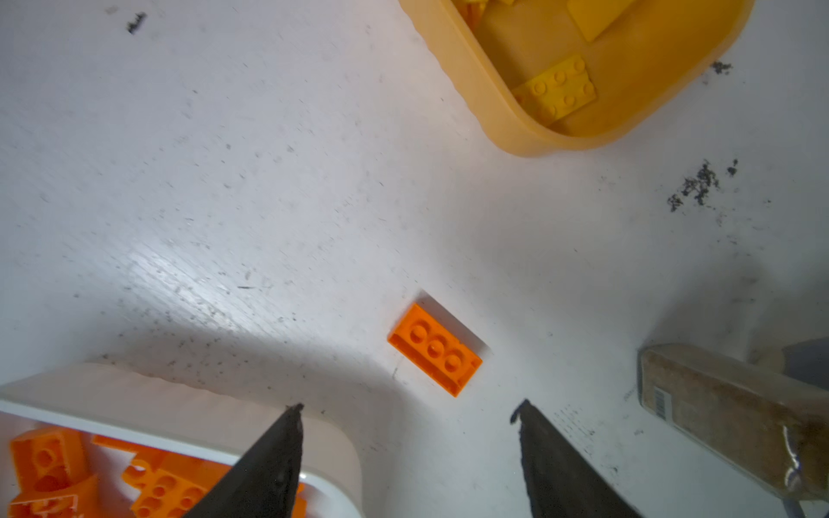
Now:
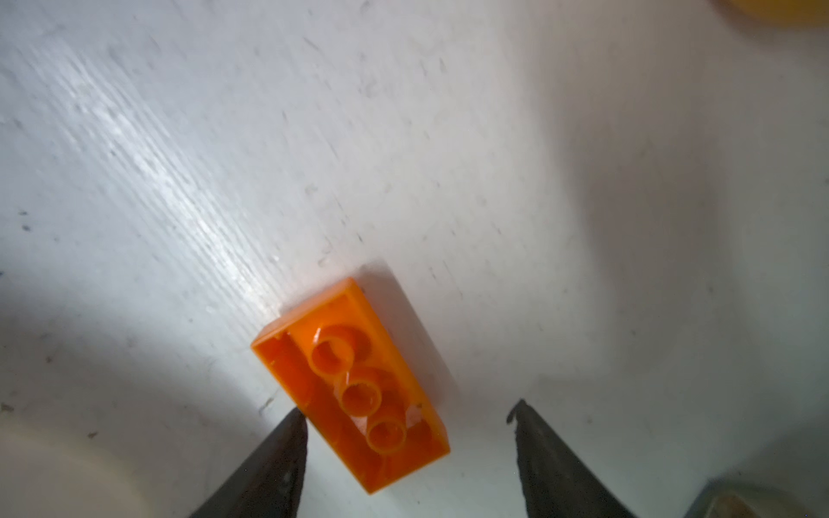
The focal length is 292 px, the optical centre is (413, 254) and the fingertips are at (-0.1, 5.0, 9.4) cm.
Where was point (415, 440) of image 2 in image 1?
[465, 365]
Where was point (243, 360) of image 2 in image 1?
[381, 351]
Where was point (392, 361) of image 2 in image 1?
[442, 329]
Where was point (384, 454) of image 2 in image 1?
[453, 375]
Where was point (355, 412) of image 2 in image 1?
[435, 358]
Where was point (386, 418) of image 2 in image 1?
[448, 357]
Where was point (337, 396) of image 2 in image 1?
[425, 352]
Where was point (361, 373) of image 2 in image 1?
[431, 339]
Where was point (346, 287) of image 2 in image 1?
[415, 303]
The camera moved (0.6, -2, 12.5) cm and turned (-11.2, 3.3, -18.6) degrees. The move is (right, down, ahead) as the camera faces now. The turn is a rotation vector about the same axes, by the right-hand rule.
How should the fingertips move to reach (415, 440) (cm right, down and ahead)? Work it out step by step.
In image 1: (465, 365)
Lens distortion: small
Corrected for the turn = (465, 365) rotated by (11.2, -3.3, 18.6) degrees = (419, 311)
Parallax in y = 311 - 440 = -129 px
Pixels from centre = 311 - 254 = 57 px
Depth = (focal length * move down - pixels from centre * move ahead) / parallax = (292 * (-2) - 57 * 12.5) / (-129) = (-584 - 712.5) / (-129) = -1296.5 / (-129) = 10.1 cm
Right of the camera ≈ 0.1 cm
Down from the camera ≈ 6.1 cm
Offset = (right, down, depth) - fingertips = (0.1, 6.1, 10.1) - (-0.1, 5.0, 9.4) = (0.2, 1.1, 0.7) cm
Would the fingertips close on that exact spot? maybe
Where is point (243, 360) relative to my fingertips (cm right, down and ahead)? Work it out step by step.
In image 1: (381, 351)
Lens distortion: small
Corrected for the turn = (381, 351) rotated by (11.2, -3.3, 18.6) degrees = (346, 275)
Parallax in x = 346 - 243 = 103 px
Pixels from centre = 346 - 413 = -67 px
Depth = (focal length * move right - pixels from centre * move ahead) / parallax = (292 * 0.6 - (-67) * 12.5) / 103 = (175.2 - (-837.5)) / 103 = 1012.7 / 103 = 9.8 cm
Right of the camera ≈ -5.7 cm
Down from the camera ≈ 3.4 cm
Offset = (right, down, depth) - fingertips = (-5.7, 3.4, 9.8) - (-0.1, 5.0, 9.4) = (-5.6, -1.6, 0.4) cm
Would the fingertips close on that exact spot? no
